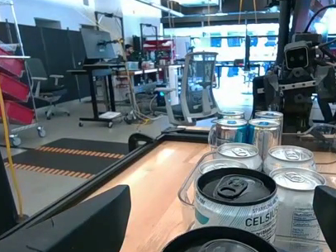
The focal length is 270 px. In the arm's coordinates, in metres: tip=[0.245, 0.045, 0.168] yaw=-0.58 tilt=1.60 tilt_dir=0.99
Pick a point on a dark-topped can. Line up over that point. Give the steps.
Dark-topped can: at (239, 205)
Where the gripper would land: (229, 251)
Offset right in the picture ≈ 0.011 m
Offset up in the picture ≈ 0.047 m
Picture right, in the arm's axes = (cos(yaw), sin(yaw)) = (cos(-0.58), sin(-0.58)) = (0.836, -0.548)
Picture up, in the arm's axes = (-sin(yaw), cos(yaw)) = (0.548, 0.836)
Move = offset right × picture right + offset up × picture up = 0.011 × (0.836, -0.548) + 0.047 × (0.548, 0.836) = (0.035, 0.033) m
Goal = tip + move = (0.245, 0.045) + (0.035, 0.033) = (0.280, 0.078) m
Distance to move = √(0.035² + 0.033²) = 0.048 m
Lined up already (within 0.02 m)? 0.048 ≥ 0.02, so no
